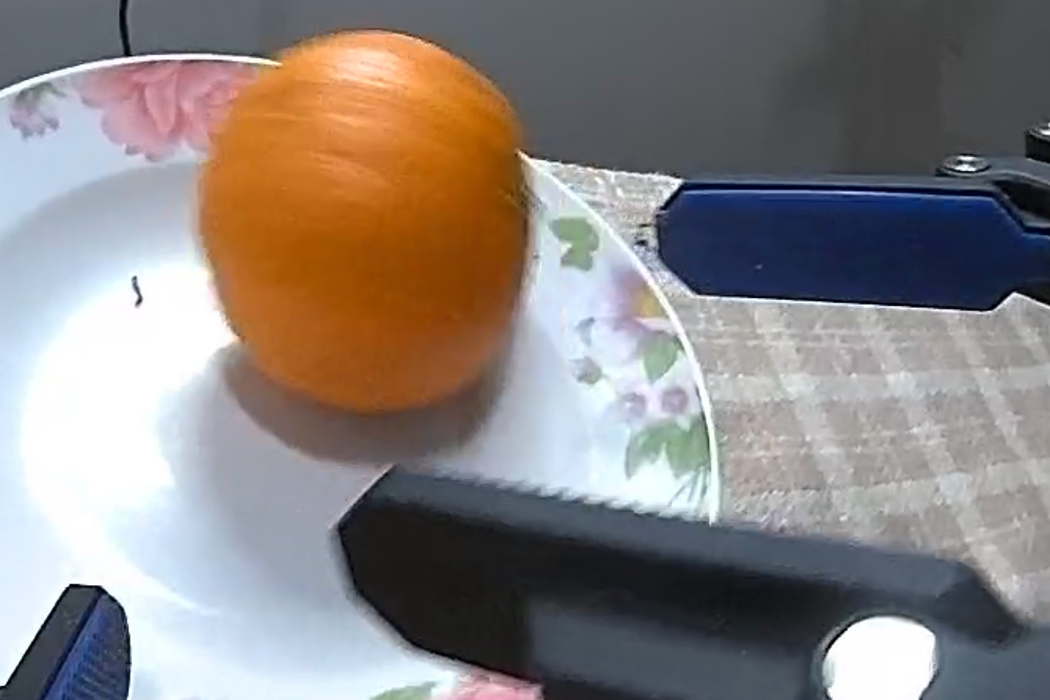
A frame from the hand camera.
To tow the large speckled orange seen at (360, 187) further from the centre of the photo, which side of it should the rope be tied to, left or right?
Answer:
left
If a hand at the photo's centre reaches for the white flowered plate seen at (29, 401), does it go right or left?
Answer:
left
